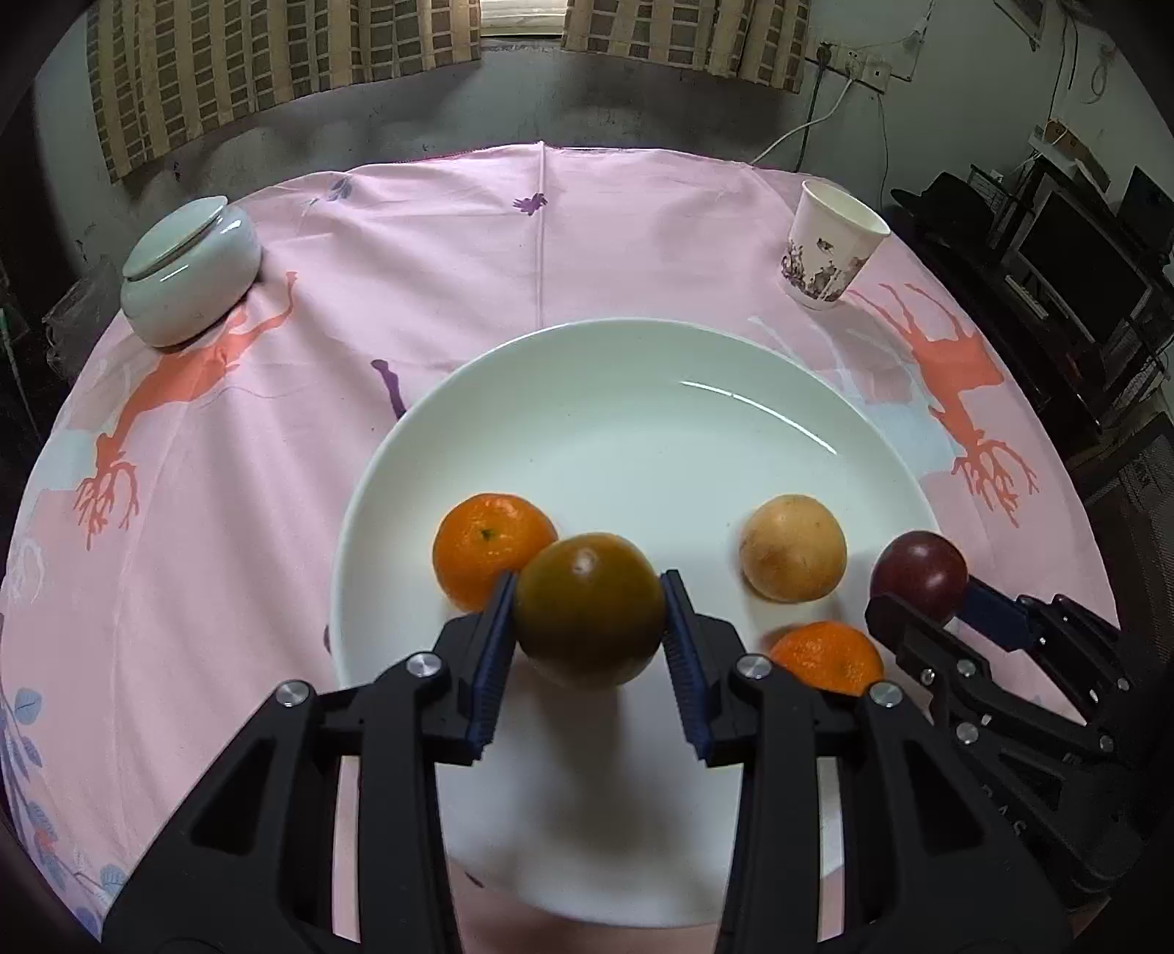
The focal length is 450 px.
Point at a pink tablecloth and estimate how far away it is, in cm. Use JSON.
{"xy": [439, 243], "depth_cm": 29.8}
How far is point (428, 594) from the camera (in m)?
0.158
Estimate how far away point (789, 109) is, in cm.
69.5
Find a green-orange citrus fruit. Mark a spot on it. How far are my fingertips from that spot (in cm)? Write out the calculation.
Where the fingertips would meet: pixel (586, 583), depth ≈ 13.1 cm
Green-orange citrus fruit: pixel (588, 609), depth ≈ 9.5 cm
Forward = object depth − fingertip depth = 9.5 − 13.1 = -3.6 cm
Right of the fingertips ≈ 0.1 cm
Down from the fingertips ≈ -0.4 cm
Total distance = √(forward² + right² + down²) = √((-3.6)² + 0.1² + (-0.4)²) = 3.6 cm
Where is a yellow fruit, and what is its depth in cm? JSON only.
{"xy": [793, 557], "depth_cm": 15.4}
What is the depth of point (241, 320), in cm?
25.1
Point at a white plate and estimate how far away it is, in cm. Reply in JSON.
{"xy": [660, 410], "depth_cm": 21.6}
